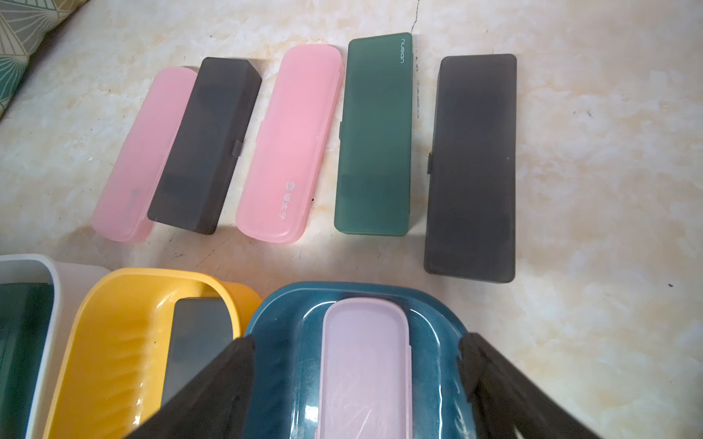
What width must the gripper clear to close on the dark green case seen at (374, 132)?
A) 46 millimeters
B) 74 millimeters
B) 74 millimeters
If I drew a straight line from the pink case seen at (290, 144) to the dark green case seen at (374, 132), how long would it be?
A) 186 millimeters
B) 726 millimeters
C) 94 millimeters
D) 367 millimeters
C) 94 millimeters
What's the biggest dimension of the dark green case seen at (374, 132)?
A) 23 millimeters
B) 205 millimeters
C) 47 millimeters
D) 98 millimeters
B) 205 millimeters
